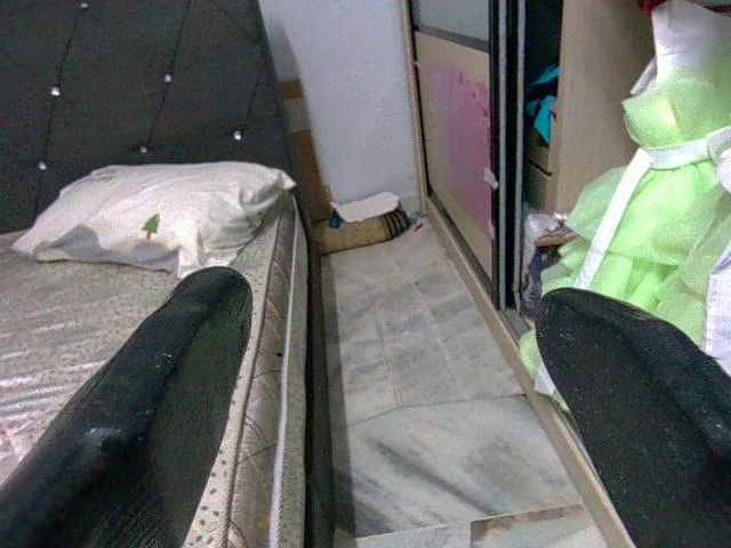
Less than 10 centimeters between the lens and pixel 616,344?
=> Yep
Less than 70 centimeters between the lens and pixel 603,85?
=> Nope
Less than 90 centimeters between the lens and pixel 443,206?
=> Nope
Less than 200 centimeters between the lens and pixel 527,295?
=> Yep
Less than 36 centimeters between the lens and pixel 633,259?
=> Nope
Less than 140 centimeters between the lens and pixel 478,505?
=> Yep
